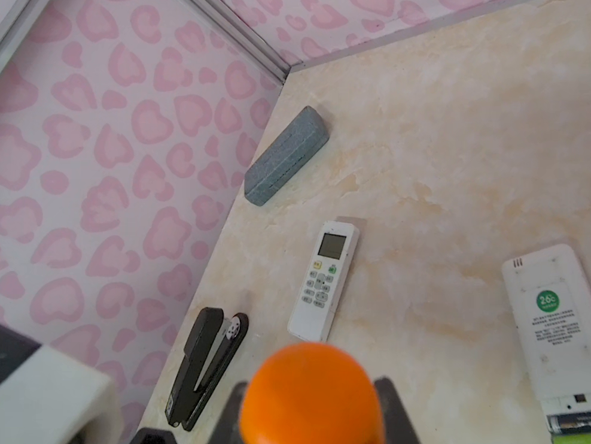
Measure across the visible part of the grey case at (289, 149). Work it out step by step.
True size ≈ 16.4 cm
Endpoints: (244, 195), (321, 118)
Size in the image = √((321 - 244)² + (195 - 118)²) = 109 px
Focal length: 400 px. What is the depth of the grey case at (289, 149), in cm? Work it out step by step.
Distance = focal length × true size / size in the image = 400 × 16.4 / 109 = 60.2 cm
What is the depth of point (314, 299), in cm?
45.3
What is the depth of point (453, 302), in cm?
35.8
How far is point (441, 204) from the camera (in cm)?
41.2
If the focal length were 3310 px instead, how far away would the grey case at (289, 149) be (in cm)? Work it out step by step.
Distance = focal length × true size / size in the image = 3310 × 16.4 / 109 = 498.0 cm
